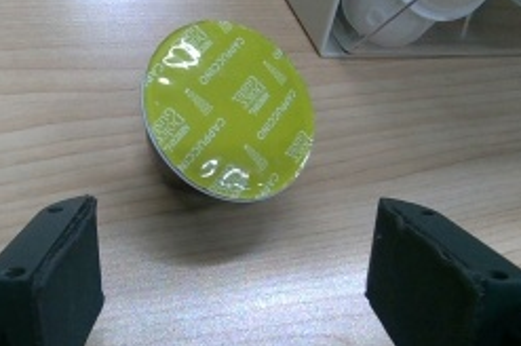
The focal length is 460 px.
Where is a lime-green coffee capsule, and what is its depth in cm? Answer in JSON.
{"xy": [230, 119], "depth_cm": 12.7}
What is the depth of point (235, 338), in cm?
12.9
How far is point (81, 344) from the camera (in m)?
0.092
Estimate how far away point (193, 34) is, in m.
0.128
